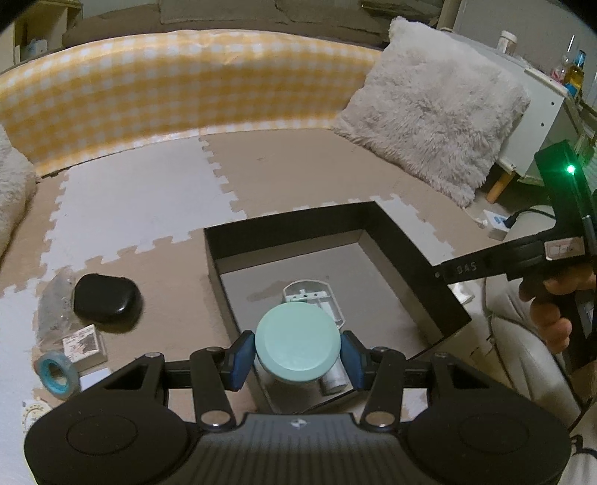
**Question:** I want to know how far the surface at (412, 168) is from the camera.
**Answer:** 21.2in.

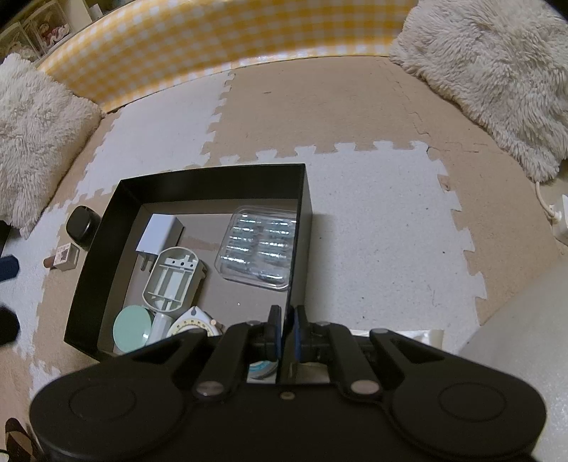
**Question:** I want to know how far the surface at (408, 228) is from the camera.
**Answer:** 9.5in.

